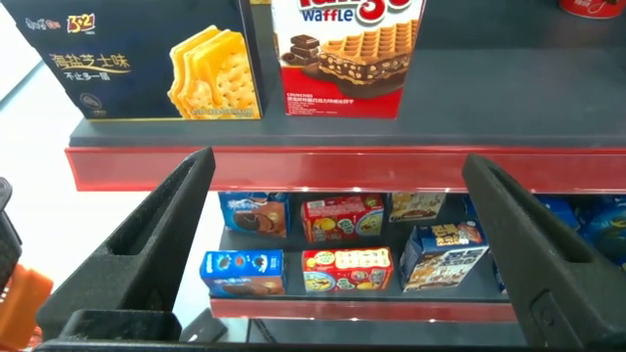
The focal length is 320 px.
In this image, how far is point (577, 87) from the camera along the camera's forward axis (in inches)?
10.09

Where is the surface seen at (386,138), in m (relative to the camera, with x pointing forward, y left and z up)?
(0.238, -0.055, 0.031)

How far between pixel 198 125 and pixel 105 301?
8.02 inches

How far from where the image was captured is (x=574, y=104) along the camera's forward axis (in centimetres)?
24.5

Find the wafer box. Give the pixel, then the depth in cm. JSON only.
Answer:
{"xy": [348, 54], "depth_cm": 21.2}

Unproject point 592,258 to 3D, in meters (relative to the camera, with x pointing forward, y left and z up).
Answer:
(0.079, -0.070, -0.019)

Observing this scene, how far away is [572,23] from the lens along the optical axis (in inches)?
12.10

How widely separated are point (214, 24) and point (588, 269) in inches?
8.46

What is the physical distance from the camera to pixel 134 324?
64 mm

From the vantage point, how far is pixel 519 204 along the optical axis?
0.098 meters

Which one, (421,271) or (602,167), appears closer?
(602,167)

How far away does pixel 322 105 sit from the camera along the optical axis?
244mm

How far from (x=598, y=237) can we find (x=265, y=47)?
61.6 cm

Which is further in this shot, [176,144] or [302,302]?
[302,302]

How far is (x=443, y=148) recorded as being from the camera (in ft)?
0.773

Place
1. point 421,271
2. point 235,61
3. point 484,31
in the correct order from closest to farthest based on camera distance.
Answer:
point 235,61 → point 484,31 → point 421,271

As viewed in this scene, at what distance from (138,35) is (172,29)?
0.024 metres

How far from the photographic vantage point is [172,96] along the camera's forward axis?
240 millimetres
